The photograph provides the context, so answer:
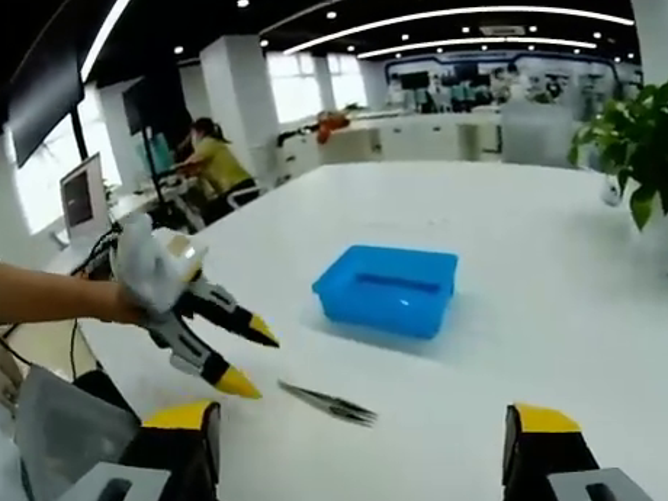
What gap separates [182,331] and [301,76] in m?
6.333

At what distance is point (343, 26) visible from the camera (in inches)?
169.74

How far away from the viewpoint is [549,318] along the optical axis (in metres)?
0.309

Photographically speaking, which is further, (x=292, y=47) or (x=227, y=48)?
(x=292, y=47)

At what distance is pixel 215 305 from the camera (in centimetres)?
30.7

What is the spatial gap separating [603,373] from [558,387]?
0.204 feet

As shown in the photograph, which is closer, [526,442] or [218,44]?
[526,442]

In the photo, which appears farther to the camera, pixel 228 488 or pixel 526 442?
pixel 228 488

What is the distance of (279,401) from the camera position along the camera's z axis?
11.94 inches

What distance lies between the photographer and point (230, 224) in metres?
0.888

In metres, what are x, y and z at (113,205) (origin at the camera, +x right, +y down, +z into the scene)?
(-2.173, -0.447, 2.430)

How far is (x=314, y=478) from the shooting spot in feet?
0.707

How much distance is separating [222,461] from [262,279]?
34.7cm

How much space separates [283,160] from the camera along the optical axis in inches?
151.10

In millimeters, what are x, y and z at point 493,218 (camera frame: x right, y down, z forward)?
(333, -69, 583)

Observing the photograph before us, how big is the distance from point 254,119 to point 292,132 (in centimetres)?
84.5

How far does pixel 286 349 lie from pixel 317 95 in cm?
633.3

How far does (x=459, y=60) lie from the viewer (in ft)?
14.984

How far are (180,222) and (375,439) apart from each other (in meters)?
2.589

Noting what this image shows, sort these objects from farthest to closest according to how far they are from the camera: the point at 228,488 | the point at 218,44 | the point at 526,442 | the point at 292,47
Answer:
1. the point at 292,47
2. the point at 218,44
3. the point at 228,488
4. the point at 526,442

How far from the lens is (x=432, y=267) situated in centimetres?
41.5

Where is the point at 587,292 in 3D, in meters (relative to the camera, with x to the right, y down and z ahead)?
(0.358, 0.059, 0.324)

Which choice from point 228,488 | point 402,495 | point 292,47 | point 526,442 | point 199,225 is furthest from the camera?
point 292,47
